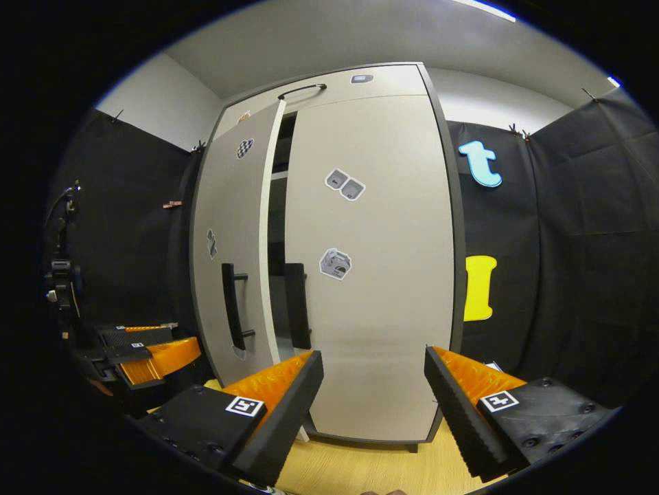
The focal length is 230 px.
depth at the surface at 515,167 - 712 mm.
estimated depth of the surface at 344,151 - 312 mm.
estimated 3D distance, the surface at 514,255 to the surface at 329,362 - 915 mm.
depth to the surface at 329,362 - 307 mm.
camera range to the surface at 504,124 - 767 mm.
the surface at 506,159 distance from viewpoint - 731 mm.
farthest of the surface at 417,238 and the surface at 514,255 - The surface at 514,255.
